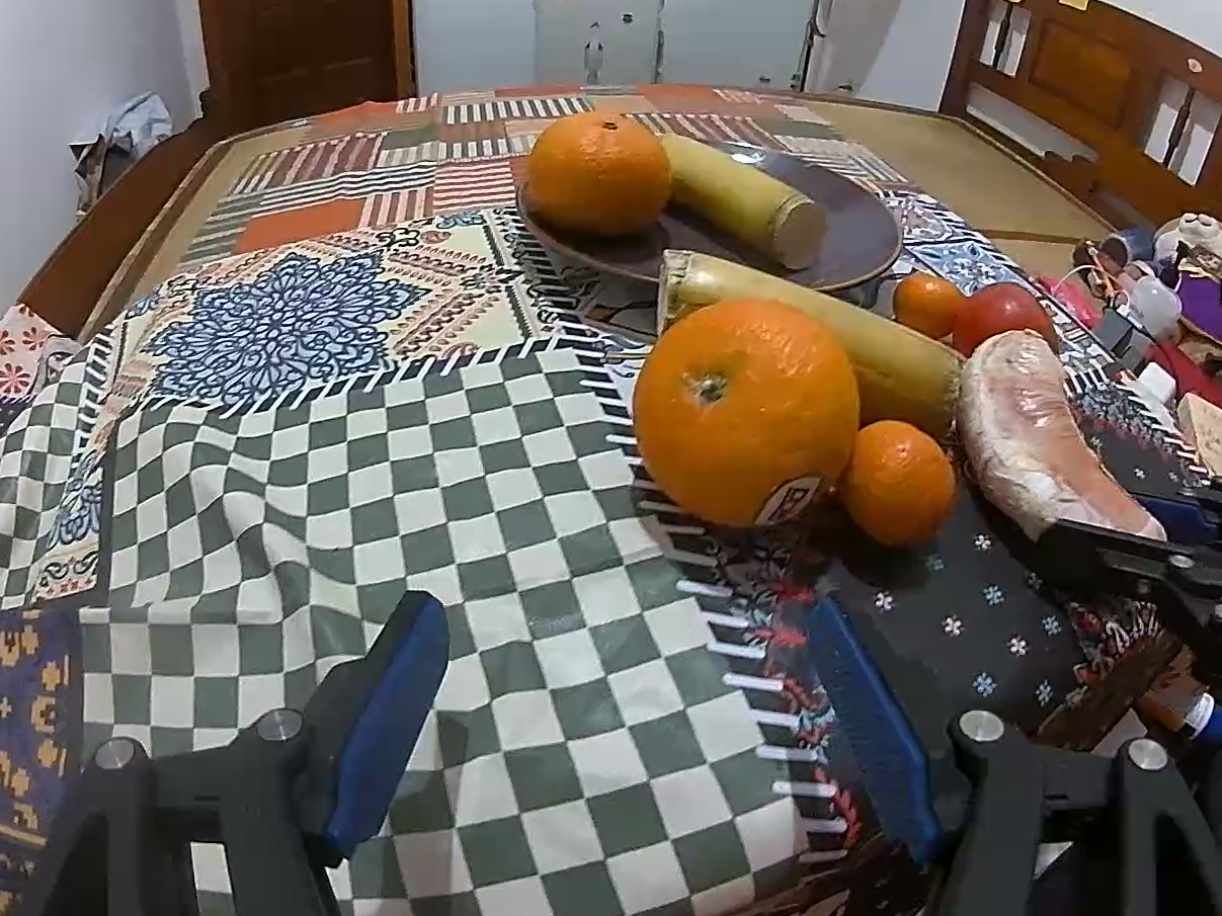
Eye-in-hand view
Along the viewing direction, how far away is the small orange near (x=898, y=487) in millimetres? Leave out the unit. Answer: 158
Along the viewing direction, how far away is the dark plate near (x=865, y=241) in millimetres? Leave out the unit. Answer: 289
Along the viewing direction, how far away is the large orange near (x=746, y=392) in millimetres? Leave out the unit. Answer: 150
open gripper how much for the large orange near (x=746, y=392) in millimetres? Leave out the unit. Answer: 60
